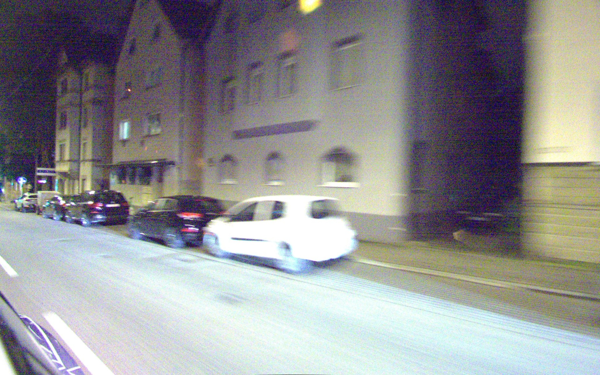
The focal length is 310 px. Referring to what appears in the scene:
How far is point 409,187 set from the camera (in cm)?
922

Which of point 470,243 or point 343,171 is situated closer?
point 470,243

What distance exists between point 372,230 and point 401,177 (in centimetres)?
167

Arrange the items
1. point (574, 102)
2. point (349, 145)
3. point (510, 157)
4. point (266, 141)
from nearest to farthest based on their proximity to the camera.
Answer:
point (574, 102), point (349, 145), point (266, 141), point (510, 157)

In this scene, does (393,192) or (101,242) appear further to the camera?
(101,242)

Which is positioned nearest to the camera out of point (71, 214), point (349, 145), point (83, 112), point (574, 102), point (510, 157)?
point (574, 102)

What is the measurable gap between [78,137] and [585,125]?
111ft

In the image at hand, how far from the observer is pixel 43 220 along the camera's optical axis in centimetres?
1782

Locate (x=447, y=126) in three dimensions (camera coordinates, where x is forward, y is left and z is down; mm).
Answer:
(11920, -5812, -2241)

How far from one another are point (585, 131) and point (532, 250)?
2.67 metres

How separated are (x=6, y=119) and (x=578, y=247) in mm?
49587

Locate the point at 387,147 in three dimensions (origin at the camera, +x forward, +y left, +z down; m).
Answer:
(8.71, -2.58, -1.07)

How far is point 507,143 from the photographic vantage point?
21313 millimetres

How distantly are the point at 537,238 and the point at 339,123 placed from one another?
578cm

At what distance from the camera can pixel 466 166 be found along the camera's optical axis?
46.7 ft

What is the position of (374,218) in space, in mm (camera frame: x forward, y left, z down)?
(8931, -2275, 904)

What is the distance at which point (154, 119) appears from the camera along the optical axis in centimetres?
1961

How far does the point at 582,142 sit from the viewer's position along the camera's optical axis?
6116 millimetres

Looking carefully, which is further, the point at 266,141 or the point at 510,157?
the point at 510,157

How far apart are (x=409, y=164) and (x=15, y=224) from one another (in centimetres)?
1815

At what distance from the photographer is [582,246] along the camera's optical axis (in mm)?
6109

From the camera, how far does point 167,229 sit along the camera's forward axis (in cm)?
894

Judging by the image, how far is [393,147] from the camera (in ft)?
28.2
